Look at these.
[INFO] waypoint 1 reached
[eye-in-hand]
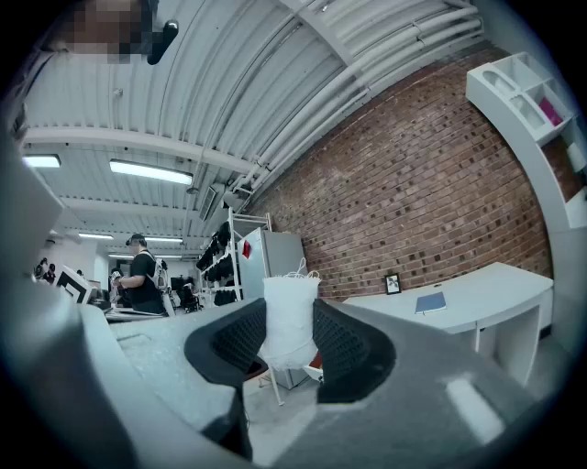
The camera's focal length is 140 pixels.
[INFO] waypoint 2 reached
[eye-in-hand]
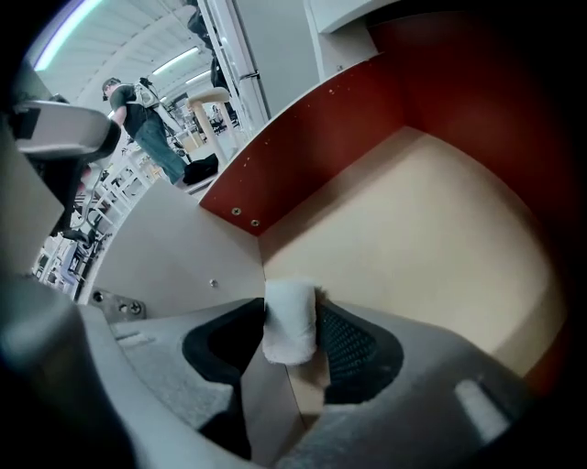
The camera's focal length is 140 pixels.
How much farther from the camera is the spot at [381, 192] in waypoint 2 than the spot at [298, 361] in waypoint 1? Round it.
0.04 metres.
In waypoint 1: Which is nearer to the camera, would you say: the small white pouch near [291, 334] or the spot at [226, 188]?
The small white pouch near [291, 334].
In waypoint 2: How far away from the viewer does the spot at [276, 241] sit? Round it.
0.18 metres.
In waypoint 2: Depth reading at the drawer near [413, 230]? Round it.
0.09 metres.
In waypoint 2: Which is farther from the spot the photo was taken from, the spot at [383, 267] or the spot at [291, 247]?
The spot at [291, 247].
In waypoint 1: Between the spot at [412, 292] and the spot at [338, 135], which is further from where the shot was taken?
The spot at [338, 135].
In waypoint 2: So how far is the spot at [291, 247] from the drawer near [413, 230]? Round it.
0.12 metres.
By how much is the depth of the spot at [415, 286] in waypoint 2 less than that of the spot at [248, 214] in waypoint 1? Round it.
2.70 metres.
